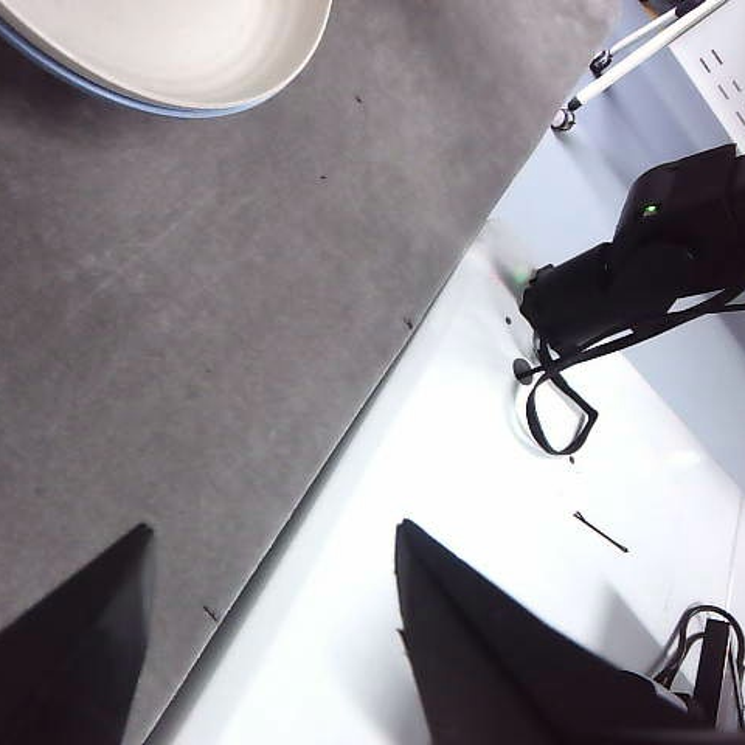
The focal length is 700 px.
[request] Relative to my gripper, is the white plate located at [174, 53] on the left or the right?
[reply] Left, that's it.
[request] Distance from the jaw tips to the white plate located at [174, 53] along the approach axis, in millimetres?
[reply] 296 millimetres or so.
